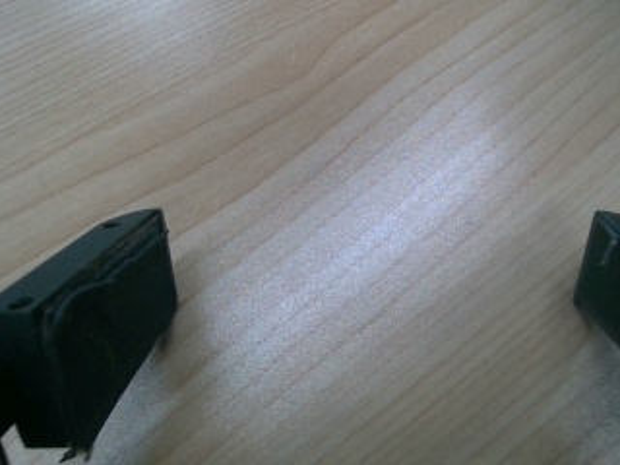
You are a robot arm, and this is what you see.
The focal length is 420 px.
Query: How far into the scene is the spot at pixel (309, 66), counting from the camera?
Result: Roughly 126 millimeters
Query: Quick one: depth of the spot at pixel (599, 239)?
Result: Roughly 70 millimeters
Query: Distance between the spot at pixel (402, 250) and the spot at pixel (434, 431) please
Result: Roughly 40 millimeters
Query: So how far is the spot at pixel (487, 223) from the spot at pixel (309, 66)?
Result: Roughly 69 millimeters
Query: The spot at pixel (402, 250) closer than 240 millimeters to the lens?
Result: Yes
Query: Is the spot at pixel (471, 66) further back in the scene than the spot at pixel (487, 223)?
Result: Yes
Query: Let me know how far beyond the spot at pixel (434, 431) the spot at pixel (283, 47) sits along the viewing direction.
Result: Roughly 44 millimeters
